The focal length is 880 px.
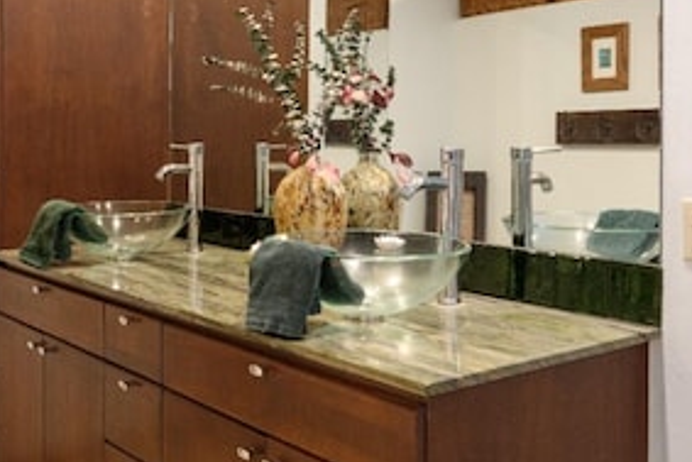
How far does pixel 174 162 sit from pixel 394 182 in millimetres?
1261

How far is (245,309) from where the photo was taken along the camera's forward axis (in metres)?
2.00

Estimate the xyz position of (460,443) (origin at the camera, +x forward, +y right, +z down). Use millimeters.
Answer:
(1543, 188, 353)

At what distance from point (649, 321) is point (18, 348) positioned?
1926mm

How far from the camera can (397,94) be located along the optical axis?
2460mm

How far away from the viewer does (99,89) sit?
10.2 feet

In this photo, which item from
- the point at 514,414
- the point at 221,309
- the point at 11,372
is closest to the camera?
the point at 514,414

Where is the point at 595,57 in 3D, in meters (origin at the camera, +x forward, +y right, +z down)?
(1.99, 0.55, -0.39)

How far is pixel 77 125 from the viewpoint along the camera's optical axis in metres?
3.09

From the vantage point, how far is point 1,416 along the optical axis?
9.79ft

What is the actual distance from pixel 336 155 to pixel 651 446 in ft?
3.84

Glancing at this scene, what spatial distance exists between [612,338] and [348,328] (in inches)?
20.6

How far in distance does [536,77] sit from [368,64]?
579 mm

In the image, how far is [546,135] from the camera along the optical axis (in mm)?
2112

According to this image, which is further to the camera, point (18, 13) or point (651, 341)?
point (18, 13)

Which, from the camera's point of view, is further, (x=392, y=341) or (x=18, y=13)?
(x=18, y=13)

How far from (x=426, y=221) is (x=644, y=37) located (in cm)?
79

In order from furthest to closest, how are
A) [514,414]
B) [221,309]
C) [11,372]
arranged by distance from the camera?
[11,372], [221,309], [514,414]

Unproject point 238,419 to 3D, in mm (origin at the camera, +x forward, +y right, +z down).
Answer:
(1874, -230, 391)

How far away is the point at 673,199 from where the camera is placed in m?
1.85

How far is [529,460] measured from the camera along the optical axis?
1666 mm

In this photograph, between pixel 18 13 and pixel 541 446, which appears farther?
pixel 18 13

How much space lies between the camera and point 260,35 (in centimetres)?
260
